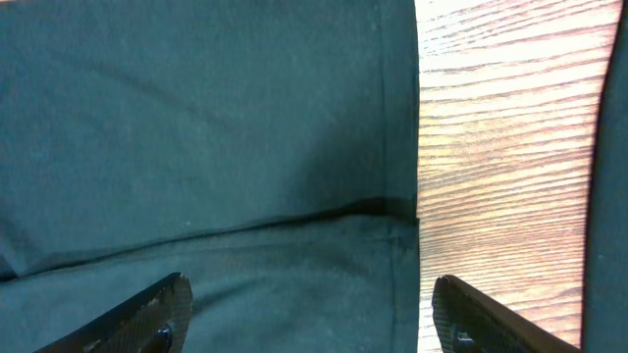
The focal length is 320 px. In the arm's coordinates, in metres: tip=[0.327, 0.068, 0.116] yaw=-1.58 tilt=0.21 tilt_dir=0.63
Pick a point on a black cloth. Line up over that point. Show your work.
Black cloth: pixel (208, 118)
Spot straight below the gripper: (335, 179)
Error right in the image ~ -0.087 m
Error up in the image ~ 0.039 m
Image right, in the arm's axes = (cos(yaw), sin(yaw)) = (cos(-1.58), sin(-1.58)) = (-0.009, -1.000)
Image up, in the arm's axes = (-sin(yaw), cos(yaw)) = (1.000, -0.009)
Move = error right * image right + error up * image up = -0.087 * (-0.009, -1.000) + 0.039 * (1.000, -0.009) = (0.040, 0.087) m
Target = tip + move = (0.327, 0.068) + (0.040, 0.087) = (0.367, 0.155) m
Distance to move = sqrt(0.040**2 + 0.087**2) = 0.096 m
Lined up already (within 0.02 m)? 0.096 >= 0.02, so no
